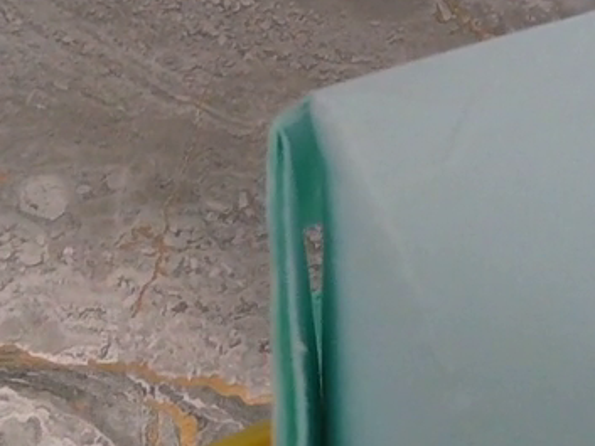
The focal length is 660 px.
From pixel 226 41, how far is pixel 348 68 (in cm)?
3.0

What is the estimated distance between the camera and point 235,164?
157 millimetres

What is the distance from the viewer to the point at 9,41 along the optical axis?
14.9cm

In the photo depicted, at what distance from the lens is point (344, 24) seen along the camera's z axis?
0.159 metres

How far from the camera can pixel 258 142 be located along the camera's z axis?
0.517ft

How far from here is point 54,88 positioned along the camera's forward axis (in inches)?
5.93

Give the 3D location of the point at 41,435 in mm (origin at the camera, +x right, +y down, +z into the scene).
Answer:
(-58, 48, 154)

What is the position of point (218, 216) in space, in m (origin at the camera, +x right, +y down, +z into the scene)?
(-0.019, -0.002, 0.157)

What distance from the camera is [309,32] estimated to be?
0.158m

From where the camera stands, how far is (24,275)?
152 millimetres

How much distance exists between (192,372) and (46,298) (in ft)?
0.123

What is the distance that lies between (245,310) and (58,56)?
0.238 feet

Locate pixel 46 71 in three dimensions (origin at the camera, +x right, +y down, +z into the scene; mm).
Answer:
(-57, -34, 150)

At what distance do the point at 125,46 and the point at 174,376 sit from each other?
0.078 meters

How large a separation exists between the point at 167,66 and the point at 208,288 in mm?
53

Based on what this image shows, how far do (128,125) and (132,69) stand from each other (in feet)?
0.042

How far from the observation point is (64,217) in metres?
0.153

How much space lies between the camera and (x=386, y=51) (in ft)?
0.527
